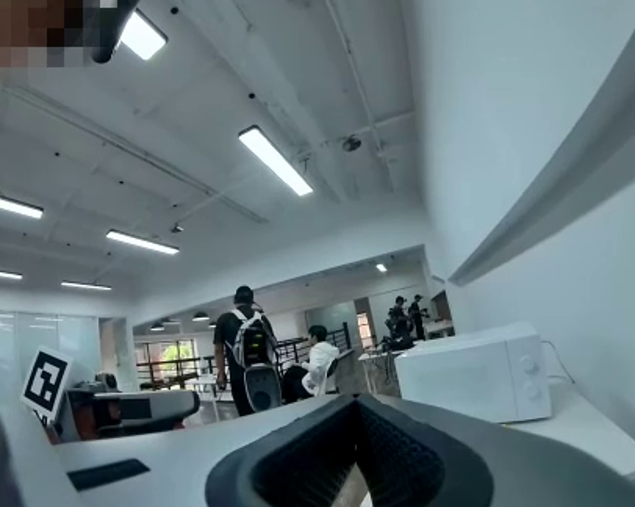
(1) Pixel (251,263) — depth?
Solution: Roughly 4.50 m from the viewpoint.
(2) pixel (155,246) or pixel (576,263) nearer to camera
Solution: Pixel (576,263) is nearer the lens.
(3) distance camera pixel (291,269)
Solution: It's 4.13 m away.
(4) Given 1.6 m, is pixel (408,147) nearer the camera than that?
Solution: no
(5) camera to pixel (383,210) distance pls
Solution: It's about 3.67 m away.
(6) What depth would a depth sensor at the camera report for pixel (152,216)?
Solution: Depth: 4.01 m.
